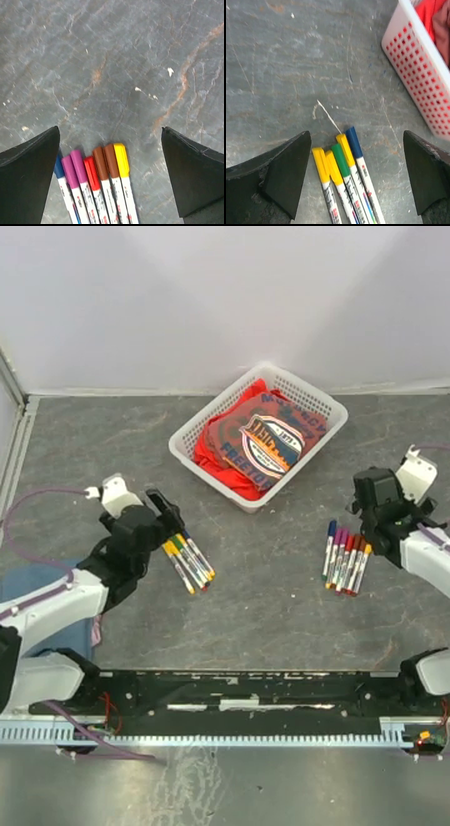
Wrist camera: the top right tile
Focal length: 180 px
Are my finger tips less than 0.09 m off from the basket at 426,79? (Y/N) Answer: N
